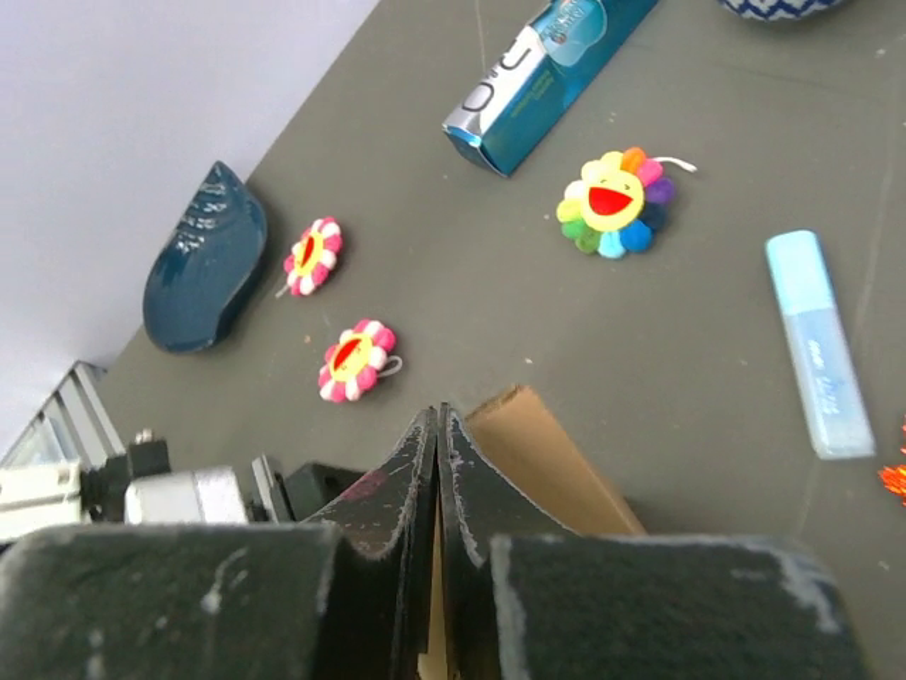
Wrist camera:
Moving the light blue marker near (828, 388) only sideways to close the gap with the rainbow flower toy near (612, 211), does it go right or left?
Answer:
left
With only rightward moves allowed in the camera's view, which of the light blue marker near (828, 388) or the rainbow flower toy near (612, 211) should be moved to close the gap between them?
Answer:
the rainbow flower toy
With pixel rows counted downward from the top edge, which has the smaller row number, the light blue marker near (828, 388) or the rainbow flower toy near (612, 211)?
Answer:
the rainbow flower toy
